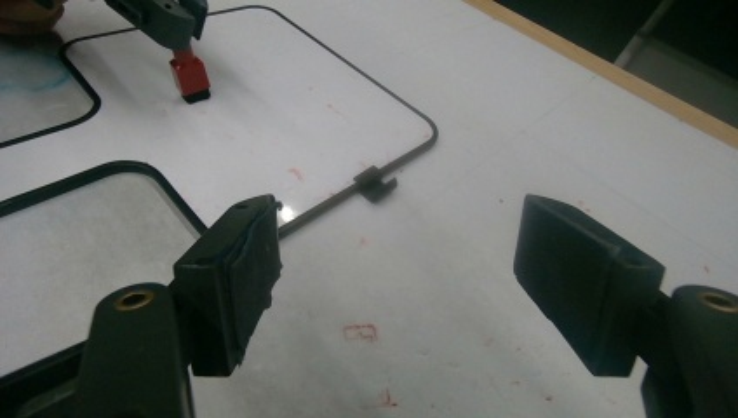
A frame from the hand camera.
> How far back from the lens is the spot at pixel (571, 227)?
0.081 m
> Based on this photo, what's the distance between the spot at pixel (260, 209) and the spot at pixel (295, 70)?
0.202 m
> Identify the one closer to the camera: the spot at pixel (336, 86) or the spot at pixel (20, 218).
the spot at pixel (20, 218)
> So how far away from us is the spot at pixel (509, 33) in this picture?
0.380 m
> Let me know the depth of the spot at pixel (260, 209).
0.091 m
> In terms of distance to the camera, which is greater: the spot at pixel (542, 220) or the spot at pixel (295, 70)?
the spot at pixel (295, 70)
